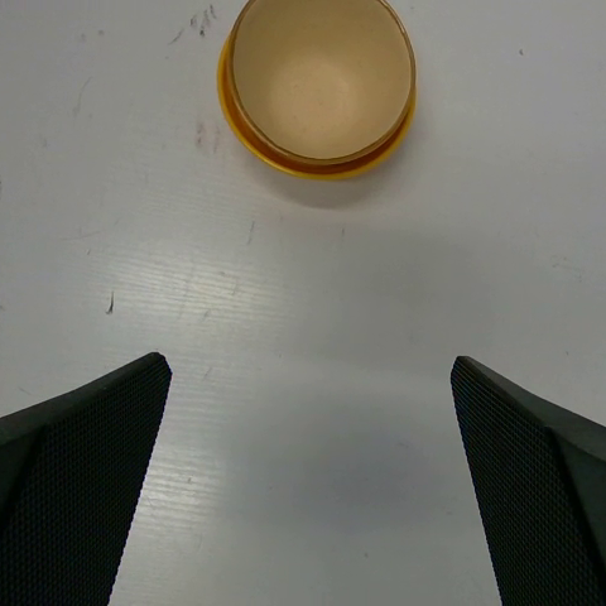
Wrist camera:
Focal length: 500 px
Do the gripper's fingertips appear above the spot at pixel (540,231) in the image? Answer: Nope.
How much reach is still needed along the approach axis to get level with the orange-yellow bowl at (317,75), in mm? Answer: 255 millimeters.
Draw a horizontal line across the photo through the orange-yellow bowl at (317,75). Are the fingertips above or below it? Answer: Below.
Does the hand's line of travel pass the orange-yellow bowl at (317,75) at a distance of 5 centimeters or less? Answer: Yep.
